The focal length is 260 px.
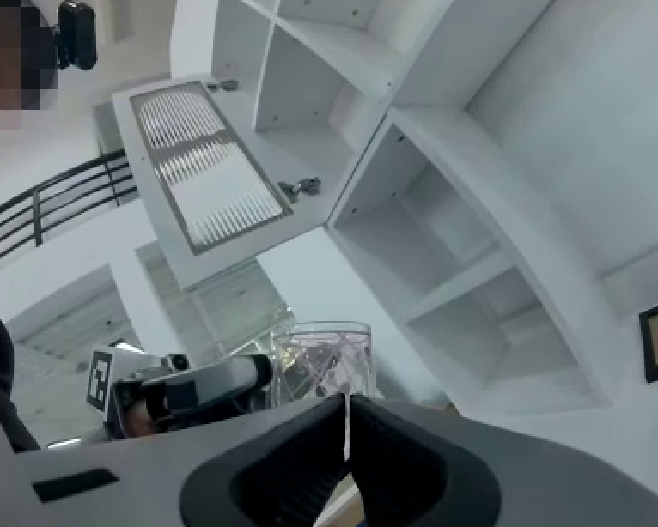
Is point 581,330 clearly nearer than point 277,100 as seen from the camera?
Yes

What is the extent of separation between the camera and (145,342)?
149.1cm

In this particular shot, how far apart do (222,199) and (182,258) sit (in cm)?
14.6

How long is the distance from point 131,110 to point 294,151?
1.489ft

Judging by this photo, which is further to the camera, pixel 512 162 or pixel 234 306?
pixel 234 306

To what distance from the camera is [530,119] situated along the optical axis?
1.152 feet

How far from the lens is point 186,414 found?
171 millimetres

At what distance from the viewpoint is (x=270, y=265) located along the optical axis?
5.625ft

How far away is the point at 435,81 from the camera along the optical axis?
1.011 ft

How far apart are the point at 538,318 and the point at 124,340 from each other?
3.51 m

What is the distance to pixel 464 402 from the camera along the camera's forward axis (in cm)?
43.7

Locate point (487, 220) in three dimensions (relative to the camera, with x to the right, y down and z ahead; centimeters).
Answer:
(18.7, -5.3, 27.6)

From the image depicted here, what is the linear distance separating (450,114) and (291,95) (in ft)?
1.29

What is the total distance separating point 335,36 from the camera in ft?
1.29

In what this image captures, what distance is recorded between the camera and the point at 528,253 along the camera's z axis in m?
0.26

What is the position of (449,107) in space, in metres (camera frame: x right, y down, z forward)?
(0.206, -0.278, 0.391)

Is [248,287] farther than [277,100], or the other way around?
[248,287]
